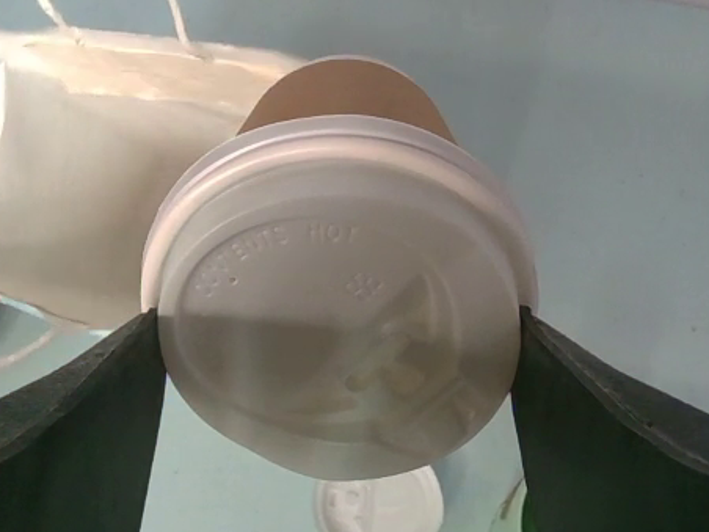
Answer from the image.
1. How far into the scene is the point at (650, 319), counting from the camera, in mm? Number only.
565
2. Could you tell me how far apart the point at (339, 11) and the point at (498, 60) really are, in mm? Number only.
185
3. From the point at (560, 127), how far is the point at (650, 319), in mm? Number only.
203
4. In terms of depth, which comes first from the camera: the point at (198, 375) or the point at (560, 127)?
point at (198, 375)
5. How much deeper does the point at (498, 60) sit in the image than the point at (356, 336), in mm? Number only.
558
6. Is the point at (339, 11) further away from the camera than the point at (524, 176)? Write 1 for yes and 0 for no.
1
